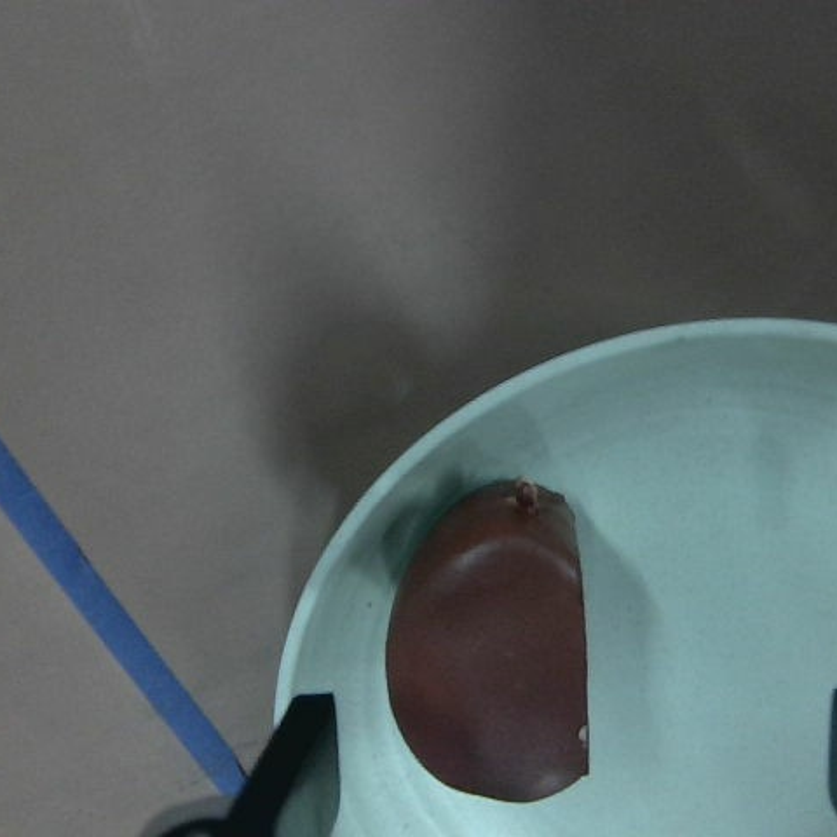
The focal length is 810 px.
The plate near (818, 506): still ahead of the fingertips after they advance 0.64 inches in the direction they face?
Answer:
Yes
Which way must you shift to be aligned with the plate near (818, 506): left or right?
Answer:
Right
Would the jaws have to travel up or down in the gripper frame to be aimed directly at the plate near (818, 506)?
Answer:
Up
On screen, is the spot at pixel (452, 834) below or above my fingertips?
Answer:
Below
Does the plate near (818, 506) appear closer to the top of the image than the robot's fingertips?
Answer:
Yes
